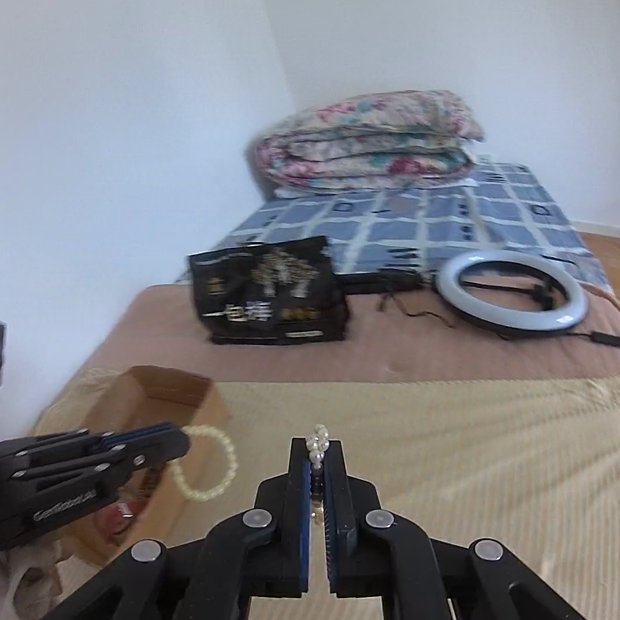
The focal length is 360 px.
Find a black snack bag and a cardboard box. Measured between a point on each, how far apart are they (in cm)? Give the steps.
Black snack bag: pixel (255, 294), depth ≈ 51.6 cm
Cardboard box: pixel (143, 396), depth ≈ 49.4 cm
Gap in the image plane ≈ 22.8 cm
Depth gap = 51.6 - 49.4 = 2.2 cm
Distance = √(gap in the image plane² + depth gap²) = √(22.8² + 2.2²) = 22.9 cm
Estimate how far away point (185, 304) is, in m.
0.704
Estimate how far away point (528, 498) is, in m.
0.270
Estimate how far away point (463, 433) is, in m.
0.345
